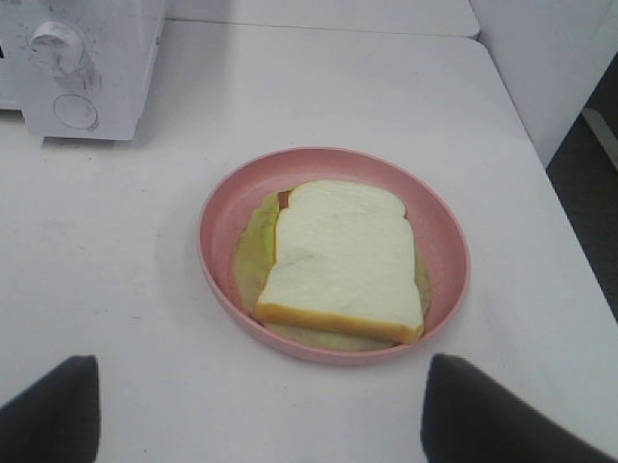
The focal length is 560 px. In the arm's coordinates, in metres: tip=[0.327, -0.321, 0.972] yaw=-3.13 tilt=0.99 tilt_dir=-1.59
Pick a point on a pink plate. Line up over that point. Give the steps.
Pink plate: pixel (225, 215)
Spot straight below the gripper: below the image
Error right in the image ~ -0.011 m
Error up in the image ~ 0.250 m
Image right, in the arm's axes = (cos(yaw), sin(yaw)) = (cos(-3.13), sin(-3.13)) = (-1.000, -0.012)
Image up, in the arm's axes = (-sin(yaw), cos(yaw)) = (0.012, -1.000)
Move = error right * image right + error up * image up = -0.011 * (-1.000, -0.012) + 0.250 * (0.012, -1.000) = (0.014, -0.250) m
New position = tip + move = (0.327, -0.321) + (0.014, -0.250) = (0.341, -0.571) m
Length of the move = sqrt(0.014**2 + (-0.250)**2) = 0.250 m
Lined up to begin with (within 0.02 m)? 0.250 >= 0.02, so no
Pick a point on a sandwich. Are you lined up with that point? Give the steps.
Sandwich: pixel (344, 260)
Spot straight below the gripper: below the image
Error right in the image ~ 0.073 m
Error up in the image ~ 0.177 m
Image right, in the arm's axes = (cos(yaw), sin(yaw)) = (cos(-3.13), sin(-3.13)) = (-1.000, -0.012)
Image up, in the arm's axes = (-sin(yaw), cos(yaw)) = (0.012, -1.000)
Move = error right * image right + error up * image up = 0.073 * (-1.000, -0.012) + 0.177 * (0.012, -1.000) = (-0.071, -0.178) m
New position = tip + move = (0.327, -0.321) + (-0.071, -0.178) = (0.256, -0.499) m
Length of the move = sqrt((-0.071)**2 + (-0.178)**2) = 0.192 m
Lined up (within 0.02 m)? 0.192 >= 0.02, so no
